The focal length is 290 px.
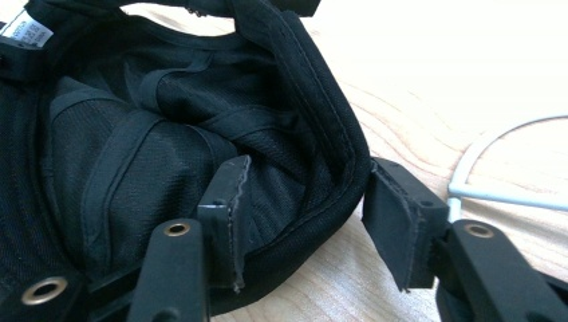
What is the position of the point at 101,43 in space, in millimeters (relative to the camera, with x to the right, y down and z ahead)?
(-120, -77, 190)

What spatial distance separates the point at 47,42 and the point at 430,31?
0.779 ft

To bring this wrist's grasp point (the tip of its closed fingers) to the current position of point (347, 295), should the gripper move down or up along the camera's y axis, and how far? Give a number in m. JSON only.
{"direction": "down", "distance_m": 0.048}

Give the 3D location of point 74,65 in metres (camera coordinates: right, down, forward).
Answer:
(-0.136, -0.062, 0.188)

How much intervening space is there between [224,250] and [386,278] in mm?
76

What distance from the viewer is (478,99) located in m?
0.151

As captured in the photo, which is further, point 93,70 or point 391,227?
point 93,70

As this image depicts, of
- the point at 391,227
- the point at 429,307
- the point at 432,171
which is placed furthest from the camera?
the point at 432,171

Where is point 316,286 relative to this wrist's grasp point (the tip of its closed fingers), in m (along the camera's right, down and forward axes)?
(0.005, 0.045, 0.008)

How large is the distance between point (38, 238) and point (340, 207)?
122 mm

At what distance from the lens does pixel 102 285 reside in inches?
2.43

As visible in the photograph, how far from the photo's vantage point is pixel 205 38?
0.602ft

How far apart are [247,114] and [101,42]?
13.1cm

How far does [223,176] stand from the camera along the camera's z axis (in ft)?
0.285

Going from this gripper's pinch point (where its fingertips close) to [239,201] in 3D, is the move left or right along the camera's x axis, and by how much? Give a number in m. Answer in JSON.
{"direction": "left", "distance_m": 0.021}

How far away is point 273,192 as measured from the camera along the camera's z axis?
124mm

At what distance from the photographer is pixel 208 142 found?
0.124 meters

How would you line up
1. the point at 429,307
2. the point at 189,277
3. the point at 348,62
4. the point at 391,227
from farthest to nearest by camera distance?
the point at 348,62, the point at 429,307, the point at 391,227, the point at 189,277

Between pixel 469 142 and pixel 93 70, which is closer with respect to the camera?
pixel 469 142

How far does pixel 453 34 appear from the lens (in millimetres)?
176

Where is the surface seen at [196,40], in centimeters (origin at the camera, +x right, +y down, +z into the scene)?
(-5.5, -7.6, 18.4)

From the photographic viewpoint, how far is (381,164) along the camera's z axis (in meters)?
0.093

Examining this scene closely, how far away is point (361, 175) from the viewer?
92 millimetres

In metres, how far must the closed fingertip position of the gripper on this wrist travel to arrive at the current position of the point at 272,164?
0.023

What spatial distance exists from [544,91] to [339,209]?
0.454 feet

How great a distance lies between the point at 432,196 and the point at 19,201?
6.40 inches
